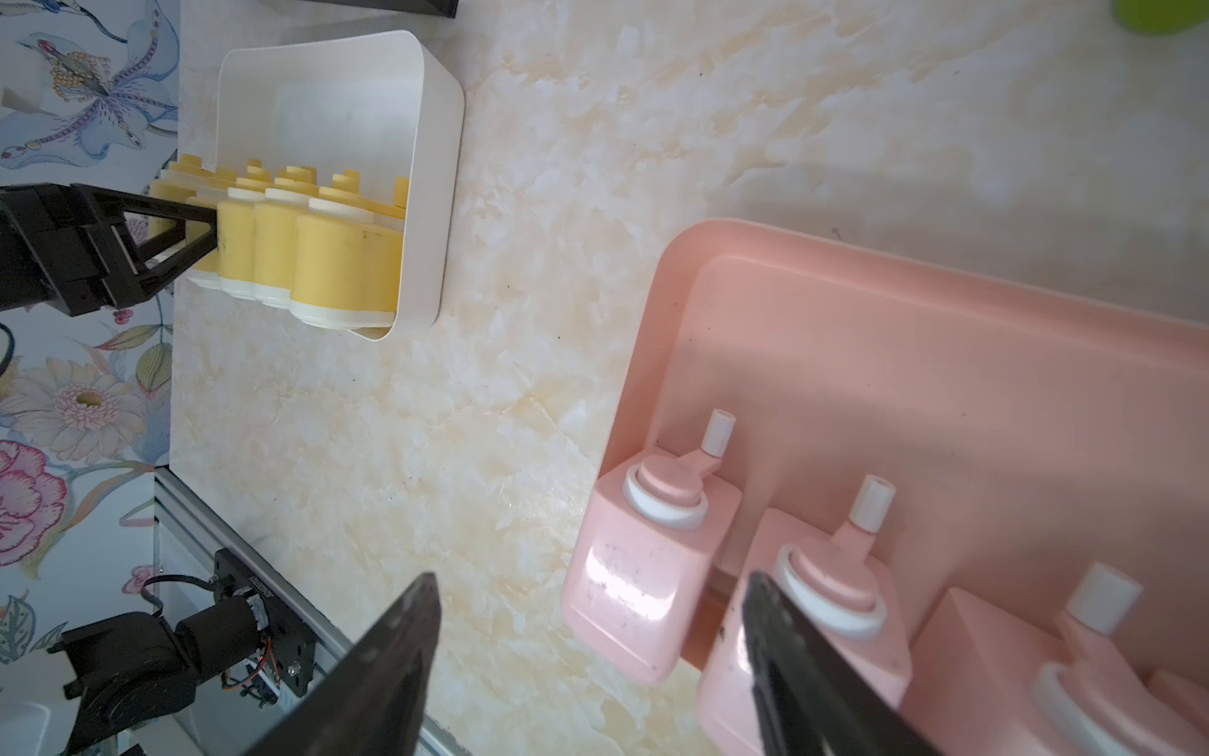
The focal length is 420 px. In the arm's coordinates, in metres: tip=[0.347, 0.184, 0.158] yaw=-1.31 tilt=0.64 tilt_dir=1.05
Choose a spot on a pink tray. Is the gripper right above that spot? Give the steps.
Pink tray: pixel (917, 366)
Going straight down, the gripper lands at: (687, 496)
Offset right in the picture: about 0.082 m
Offset up in the picture: about 0.046 m
Picture right, in the arm's axes = (cos(yaw), sin(yaw)) = (cos(-1.31), sin(-1.31)) = (0.258, -0.966)
Picture up, in the arm's axes = (-sin(yaw), cos(yaw)) = (0.966, 0.258)
Move = offset right * picture right + offset up * picture up = 0.082 * (0.258, -0.966) + 0.046 * (0.966, 0.258) = (0.066, -0.067) m
Target = tip + move = (0.347, 0.184) + (0.066, -0.067) = (0.413, 0.117) m
Length of the move = sqrt(0.066^2 + (-0.067)^2) = 0.094 m
Lined up (within 0.02 m)? 0.094 >= 0.02, so no
